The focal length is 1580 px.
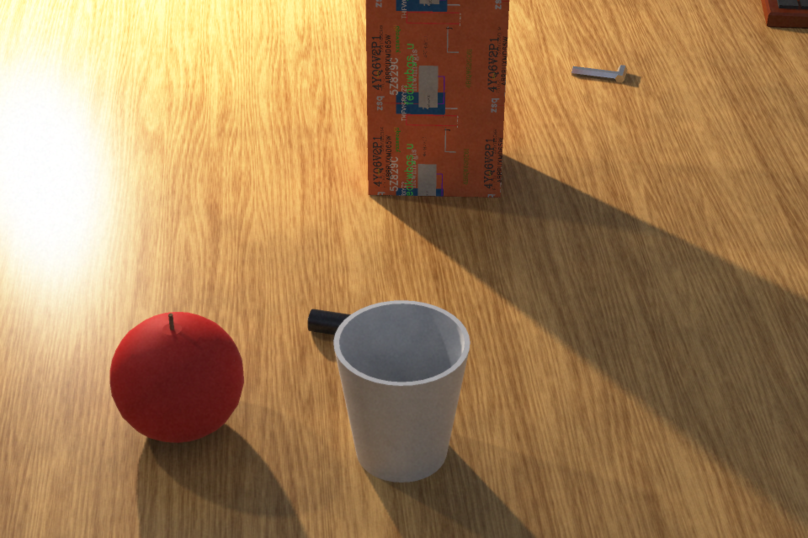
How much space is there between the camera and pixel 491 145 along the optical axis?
3.599 ft

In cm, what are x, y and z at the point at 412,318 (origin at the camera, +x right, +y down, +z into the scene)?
(0.5, 2.8, 89.3)

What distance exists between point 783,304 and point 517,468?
0.237 meters

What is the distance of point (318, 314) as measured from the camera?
0.990 metres

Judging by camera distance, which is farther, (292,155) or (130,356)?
(292,155)

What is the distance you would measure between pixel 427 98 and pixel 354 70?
0.209 meters

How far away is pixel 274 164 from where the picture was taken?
3.799 feet

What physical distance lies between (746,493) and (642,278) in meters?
0.204

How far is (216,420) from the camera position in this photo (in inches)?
35.08

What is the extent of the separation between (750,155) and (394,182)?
269 mm

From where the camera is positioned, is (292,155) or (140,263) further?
(292,155)

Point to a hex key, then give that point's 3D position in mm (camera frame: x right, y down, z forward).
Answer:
[601,73], at (157, -156, 1258)

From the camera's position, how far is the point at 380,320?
2.926 feet

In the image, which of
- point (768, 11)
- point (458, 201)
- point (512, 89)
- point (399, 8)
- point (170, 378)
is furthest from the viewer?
point (768, 11)

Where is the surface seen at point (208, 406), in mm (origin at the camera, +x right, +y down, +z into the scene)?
(-109, 76, 879)

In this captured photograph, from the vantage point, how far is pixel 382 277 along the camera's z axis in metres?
1.045

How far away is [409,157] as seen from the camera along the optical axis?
3.624 feet

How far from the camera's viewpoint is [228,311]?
39.97 inches
